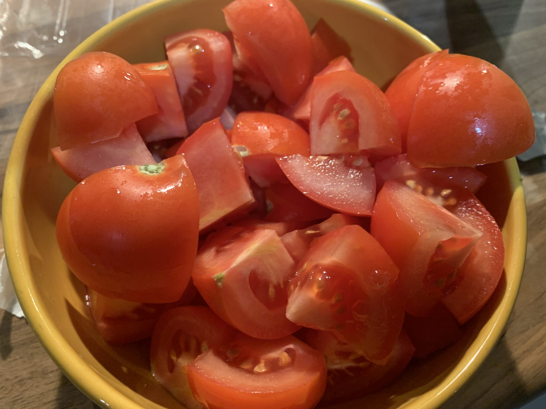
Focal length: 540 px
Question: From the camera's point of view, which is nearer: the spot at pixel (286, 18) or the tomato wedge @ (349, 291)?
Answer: tomato wedge @ (349, 291)

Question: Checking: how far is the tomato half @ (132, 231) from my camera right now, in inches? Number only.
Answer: 6.9

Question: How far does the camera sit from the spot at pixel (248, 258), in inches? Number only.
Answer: 7.4

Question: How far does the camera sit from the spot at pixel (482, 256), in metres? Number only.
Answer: 0.199

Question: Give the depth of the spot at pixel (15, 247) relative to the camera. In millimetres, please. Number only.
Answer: 190

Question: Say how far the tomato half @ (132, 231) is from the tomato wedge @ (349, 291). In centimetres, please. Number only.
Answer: 7.5

